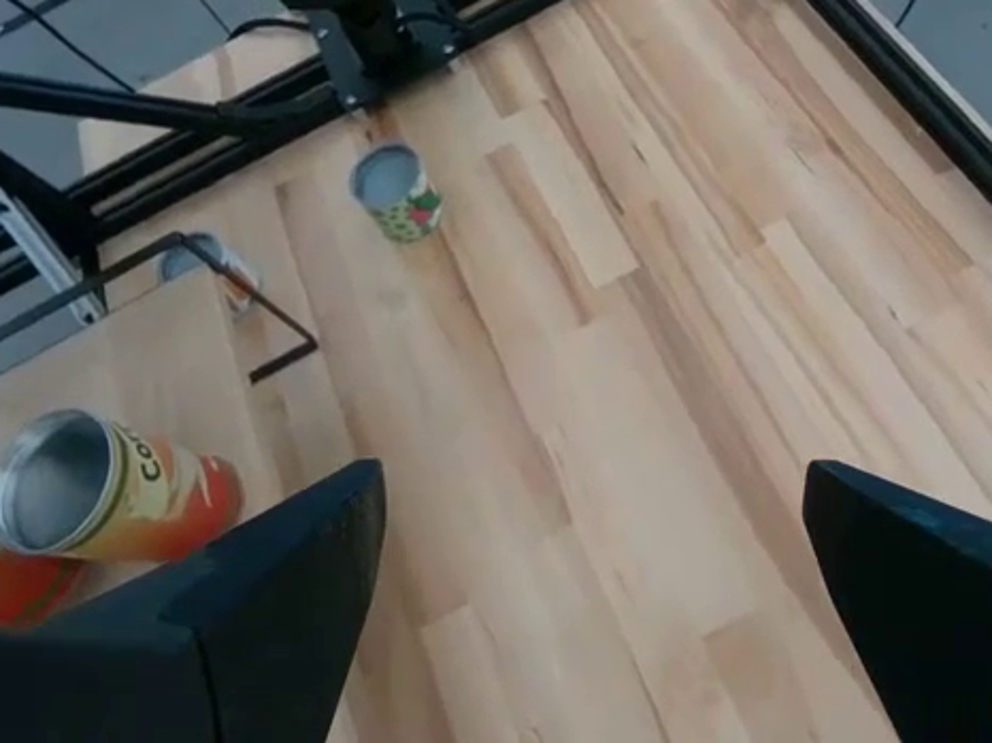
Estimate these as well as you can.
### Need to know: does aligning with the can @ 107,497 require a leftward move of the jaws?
yep

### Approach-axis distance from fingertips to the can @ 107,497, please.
17.4cm from the fingertips.

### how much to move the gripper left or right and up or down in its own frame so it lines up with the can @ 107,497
It's 20.4cm left and 10.8cm down in the gripper's frame.

